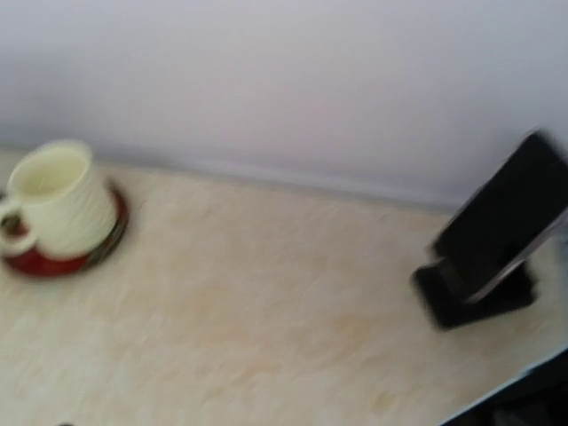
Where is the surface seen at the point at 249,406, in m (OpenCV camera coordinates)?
(-0.025, 0.159, 0.358)

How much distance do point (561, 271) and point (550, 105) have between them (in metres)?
0.181

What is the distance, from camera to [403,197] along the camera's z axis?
53.1cm

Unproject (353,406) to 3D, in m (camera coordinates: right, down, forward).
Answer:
(0.061, 0.160, 0.355)

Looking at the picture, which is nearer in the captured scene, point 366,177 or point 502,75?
point 502,75

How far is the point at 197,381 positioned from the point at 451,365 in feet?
0.733

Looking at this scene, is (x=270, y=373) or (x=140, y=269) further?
(x=140, y=269)

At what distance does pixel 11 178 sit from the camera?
42.9cm

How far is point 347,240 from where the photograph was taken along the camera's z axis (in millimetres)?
481

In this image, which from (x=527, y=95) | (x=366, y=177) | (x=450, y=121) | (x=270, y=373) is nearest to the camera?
(x=270, y=373)

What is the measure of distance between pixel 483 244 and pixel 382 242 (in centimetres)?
13.2

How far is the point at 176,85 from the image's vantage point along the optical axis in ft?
1.660

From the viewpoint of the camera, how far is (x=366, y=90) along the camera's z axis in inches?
17.80

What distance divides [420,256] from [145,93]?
36.7 centimetres

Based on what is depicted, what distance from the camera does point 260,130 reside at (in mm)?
525

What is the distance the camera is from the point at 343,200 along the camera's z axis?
522 mm

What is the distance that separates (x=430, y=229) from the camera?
488mm

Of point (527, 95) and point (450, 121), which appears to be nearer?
point (527, 95)

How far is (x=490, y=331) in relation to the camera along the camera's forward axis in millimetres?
397

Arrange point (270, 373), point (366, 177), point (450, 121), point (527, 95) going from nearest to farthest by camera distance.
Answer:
point (270, 373) < point (527, 95) < point (450, 121) < point (366, 177)

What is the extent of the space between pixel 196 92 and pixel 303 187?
0.556 feet

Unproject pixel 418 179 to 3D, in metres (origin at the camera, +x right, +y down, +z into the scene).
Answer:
(0.162, -0.040, 0.516)

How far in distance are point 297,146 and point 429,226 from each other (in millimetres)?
176
